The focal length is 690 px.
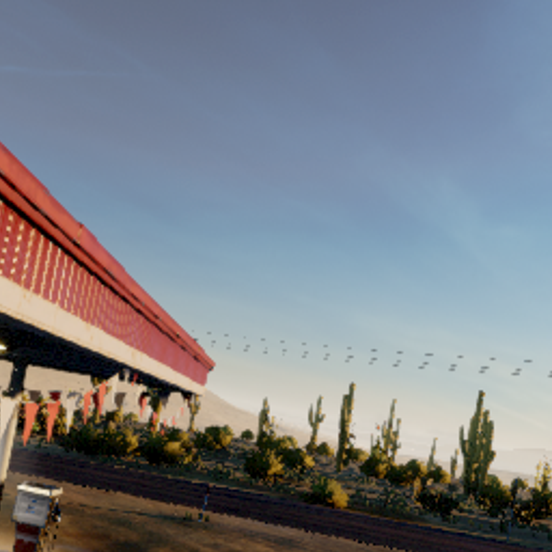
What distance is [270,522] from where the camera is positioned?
72.2 feet

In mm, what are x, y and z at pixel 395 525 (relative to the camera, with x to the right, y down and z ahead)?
(4553, 10177, 28360)

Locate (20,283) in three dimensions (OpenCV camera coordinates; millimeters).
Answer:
(-1609, 54, 4103)

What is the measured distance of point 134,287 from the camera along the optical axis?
6.71 m

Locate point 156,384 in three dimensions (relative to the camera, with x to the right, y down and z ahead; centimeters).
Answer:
(-270, 244, 1478)

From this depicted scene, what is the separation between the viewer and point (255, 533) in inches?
784

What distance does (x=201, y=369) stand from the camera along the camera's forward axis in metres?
13.9

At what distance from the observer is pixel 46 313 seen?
4.57 metres

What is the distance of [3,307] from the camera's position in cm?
383

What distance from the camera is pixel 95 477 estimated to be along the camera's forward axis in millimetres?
24991

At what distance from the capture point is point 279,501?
29096 millimetres

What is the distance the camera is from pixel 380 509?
33402 mm

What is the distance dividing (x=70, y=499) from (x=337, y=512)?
13436 millimetres
